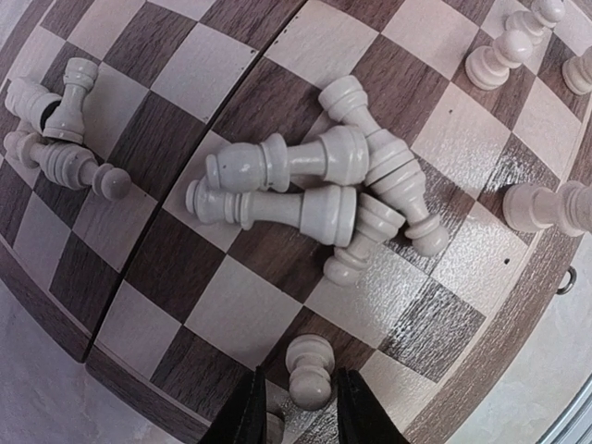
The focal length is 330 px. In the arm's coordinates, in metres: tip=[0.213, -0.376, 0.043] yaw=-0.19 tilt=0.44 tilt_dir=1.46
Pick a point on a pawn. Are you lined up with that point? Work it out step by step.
Pawn: pixel (309, 355)
Going straight down, the gripper lands at: (301, 384)
Gap right in the image ≈ 0.002 m
Gap up in the image ≈ 0.011 m
Image right, in the arm's axes = (cos(yaw), sin(yaw)) = (cos(-0.19), sin(-0.19)) = (0.982, -0.189)
Image up, in the arm's axes = (-sin(yaw), cos(yaw)) = (0.189, 0.982)
Move = gap right × image right + gap up × image up = 0.002 × (0.982, -0.189) + 0.011 × (0.189, 0.982) = (0.004, 0.010) m
Goal = tip + move = (0.213, -0.376) + (0.004, 0.010) = (0.217, -0.366) m
Length of the move = √(0.004² + 0.010²) = 0.011 m
Lined up (within 0.02 m)? 0.011 < 0.02, so yes
